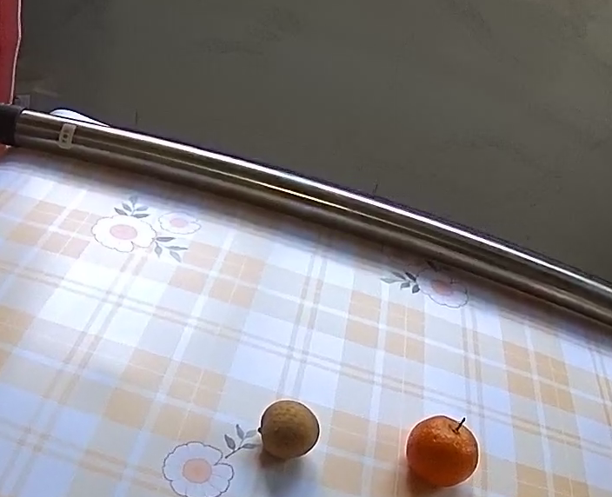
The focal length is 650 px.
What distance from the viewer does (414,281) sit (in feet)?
1.43

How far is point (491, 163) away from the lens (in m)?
1.46

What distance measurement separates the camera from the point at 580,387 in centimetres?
39.4

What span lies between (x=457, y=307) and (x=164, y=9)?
117.3 centimetres

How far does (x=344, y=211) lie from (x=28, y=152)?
23.4 centimetres

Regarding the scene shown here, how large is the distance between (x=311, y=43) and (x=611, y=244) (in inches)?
33.85

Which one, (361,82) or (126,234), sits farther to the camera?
(361,82)

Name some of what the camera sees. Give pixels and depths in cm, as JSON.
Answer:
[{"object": "longan", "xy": [289, 430], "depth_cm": 27.7}]

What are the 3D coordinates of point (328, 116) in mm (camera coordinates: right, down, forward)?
(51, -300, 1459)

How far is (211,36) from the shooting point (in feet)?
4.55

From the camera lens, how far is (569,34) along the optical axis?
126.6cm

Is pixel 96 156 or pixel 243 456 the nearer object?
pixel 243 456

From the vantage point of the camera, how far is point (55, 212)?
0.40 metres

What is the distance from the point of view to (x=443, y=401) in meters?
0.35

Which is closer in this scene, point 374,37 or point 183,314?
point 183,314

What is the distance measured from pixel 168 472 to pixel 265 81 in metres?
1.26

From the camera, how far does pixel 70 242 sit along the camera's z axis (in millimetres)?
374

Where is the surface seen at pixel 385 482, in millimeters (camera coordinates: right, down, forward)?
(38, 110, 292)
